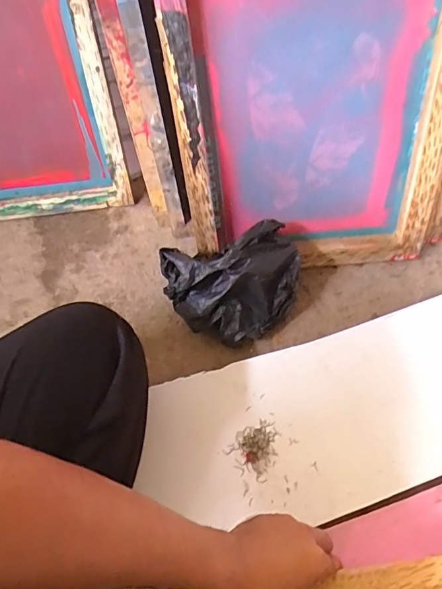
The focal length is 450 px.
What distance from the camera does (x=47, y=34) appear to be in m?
0.755

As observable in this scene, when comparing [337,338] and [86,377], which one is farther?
[337,338]

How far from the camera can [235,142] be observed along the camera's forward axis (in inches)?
25.03

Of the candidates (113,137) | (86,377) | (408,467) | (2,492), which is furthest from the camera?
(113,137)

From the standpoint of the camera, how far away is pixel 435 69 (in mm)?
537

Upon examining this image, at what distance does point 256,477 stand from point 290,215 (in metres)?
0.393

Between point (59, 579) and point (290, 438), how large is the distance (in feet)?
1.090

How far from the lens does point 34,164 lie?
92.6 cm

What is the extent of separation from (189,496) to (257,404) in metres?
0.145

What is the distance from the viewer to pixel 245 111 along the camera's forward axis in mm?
600

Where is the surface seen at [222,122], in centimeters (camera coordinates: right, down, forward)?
(0.3, -23.8, 60.9)

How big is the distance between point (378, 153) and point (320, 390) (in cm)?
35.5

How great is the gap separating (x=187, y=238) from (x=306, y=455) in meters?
0.434

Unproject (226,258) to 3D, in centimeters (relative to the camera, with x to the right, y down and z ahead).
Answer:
(0.8, -5.1, 63.0)

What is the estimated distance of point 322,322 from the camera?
2.312ft

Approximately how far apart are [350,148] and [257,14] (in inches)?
8.98

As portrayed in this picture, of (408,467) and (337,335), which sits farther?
(337,335)

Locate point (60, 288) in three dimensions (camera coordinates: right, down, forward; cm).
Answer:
(-28.0, -1.0, 78.6)

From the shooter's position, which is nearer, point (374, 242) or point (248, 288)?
point (248, 288)

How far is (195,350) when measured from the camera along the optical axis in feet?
2.258

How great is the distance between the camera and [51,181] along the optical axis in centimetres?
86.6

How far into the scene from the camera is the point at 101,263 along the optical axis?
0.810m

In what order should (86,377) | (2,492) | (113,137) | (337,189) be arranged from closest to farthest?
(2,492) < (86,377) < (337,189) < (113,137)
